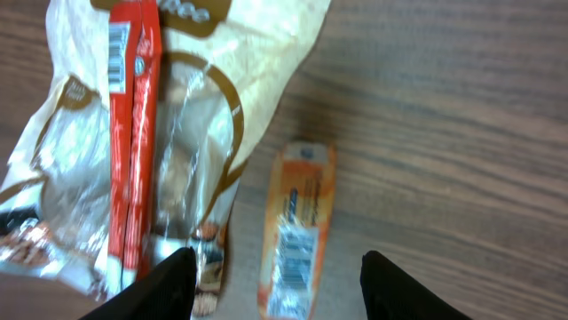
How far off is pixel column 71, row 163 from pixel column 149, row 254 (cm)? A rough figure will do. Use a full sentence. Answer: The real-world distance between pixel column 149, row 254 and pixel column 71, row 163 is approximately 8 cm.
Measure the straight-line distance from pixel column 255, row 15 to pixel column 70, row 100. Give it in cm. A rough figure will do. Use a full sentence. Answer: The distance of pixel column 255, row 15 from pixel column 70, row 100 is about 12 cm.
In this picture, how far from the camera is pixel column 70, row 100 (cm)? A rough figure will do. Use a full sentence. Answer: The distance from the camera to pixel column 70, row 100 comes out to 17 cm.
How much further from the camera does pixel column 71, row 163 appear to be than pixel column 255, row 15 (cm)? A rough figure will do. Use a full sentence. Answer: The distance from the camera to pixel column 71, row 163 minus the distance to pixel column 255, row 15 comes out to 3 cm.
Estimate the distance between the camera and pixel column 539, row 118. Give it in cm. A rough figure will do. Use a full sentence. Answer: From where the picture was taken, pixel column 539, row 118 is about 14 cm away.
What's the z-distance of pixel column 149, row 254 from the camera (cm)? A rough figure will do. Use a full sentence. Answer: The distance from the camera to pixel column 149, row 254 is 15 cm.
